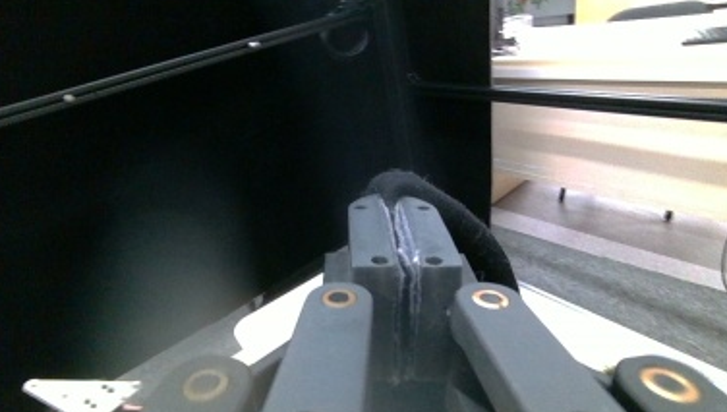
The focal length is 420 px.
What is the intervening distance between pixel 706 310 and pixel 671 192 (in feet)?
1.227

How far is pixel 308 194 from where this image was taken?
5.262ft

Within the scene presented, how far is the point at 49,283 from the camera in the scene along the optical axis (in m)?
1.145

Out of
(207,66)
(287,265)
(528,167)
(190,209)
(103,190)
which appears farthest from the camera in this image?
(528,167)

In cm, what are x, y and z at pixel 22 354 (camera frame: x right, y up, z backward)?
(-97.3, -42.4, -115.5)

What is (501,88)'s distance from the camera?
4.184ft

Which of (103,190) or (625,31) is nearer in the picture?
(103,190)

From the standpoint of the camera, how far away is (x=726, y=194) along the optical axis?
1266 millimetres

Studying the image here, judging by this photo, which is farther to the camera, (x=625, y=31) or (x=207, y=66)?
(x=625, y=31)

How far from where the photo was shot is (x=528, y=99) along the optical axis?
3.949ft

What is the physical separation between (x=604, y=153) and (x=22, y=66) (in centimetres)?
176.5

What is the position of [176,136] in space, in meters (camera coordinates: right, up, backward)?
(-0.566, 0.211, -1.248)

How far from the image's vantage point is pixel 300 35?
4.526 ft

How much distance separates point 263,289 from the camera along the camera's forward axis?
160.9 cm

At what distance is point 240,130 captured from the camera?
4.488 ft

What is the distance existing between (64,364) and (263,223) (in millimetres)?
743

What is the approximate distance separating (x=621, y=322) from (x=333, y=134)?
115.4 centimetres

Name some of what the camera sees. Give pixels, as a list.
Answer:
- sock [455, 225]
